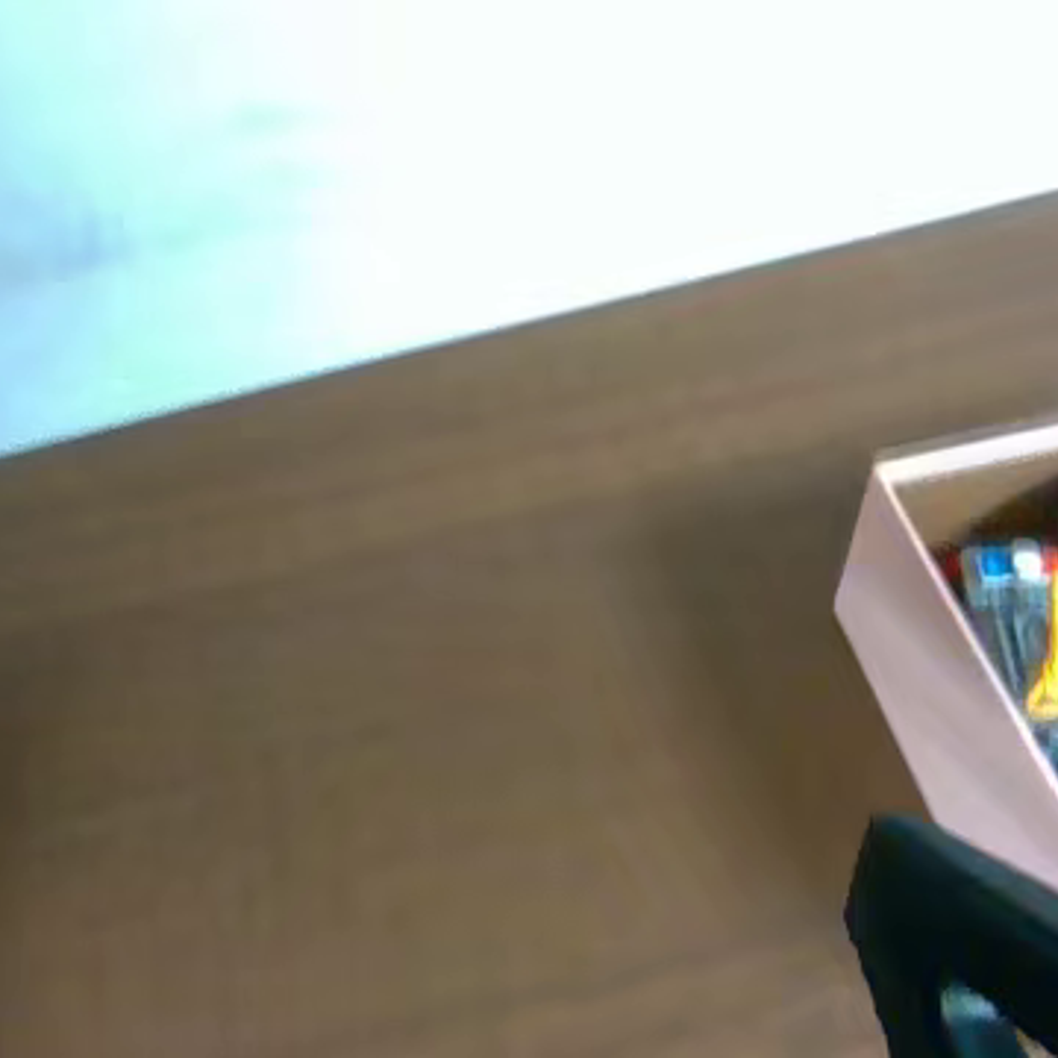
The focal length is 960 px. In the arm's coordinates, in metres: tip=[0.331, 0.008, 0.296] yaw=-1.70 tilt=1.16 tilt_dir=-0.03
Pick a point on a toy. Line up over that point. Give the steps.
Toy: pixel (1024, 586)
Spot straight below the gripper: below the image
Error right in the image: about 0.183 m
Error up in the image: about 0.175 m
Image right, in the arm's axes = (cos(yaw), sin(yaw)) = (cos(-1.70), sin(-1.70)) = (-0.129, -0.992)
Image up, in the arm's axes = (-sin(yaw), cos(yaw)) = (0.992, -0.129)
Move = error right * image right + error up * image up = 0.183 * (-0.129, -0.992) + 0.175 * (0.992, -0.129) = (0.150, -0.204) m
Target = tip + move = (0.331, 0.008) + (0.150, -0.204) = (0.481, -0.196) m
Length of the move = sqrt(0.150^2 + (-0.204)^2) = 0.253 m
Lined up to begin with (within 0.02 m)? 0.253 >= 0.02, so no
